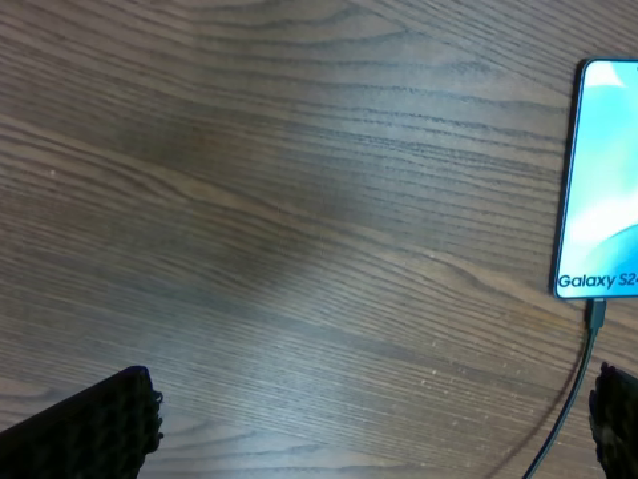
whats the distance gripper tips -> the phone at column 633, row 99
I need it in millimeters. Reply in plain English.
Straight-line range from the fingertips to the phone at column 633, row 99: 273 mm.

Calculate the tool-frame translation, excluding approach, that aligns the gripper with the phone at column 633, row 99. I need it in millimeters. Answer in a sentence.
The sideways and vertical offset from the gripper's axis to the phone at column 633, row 99 is 170 mm to the right and 33 mm up.

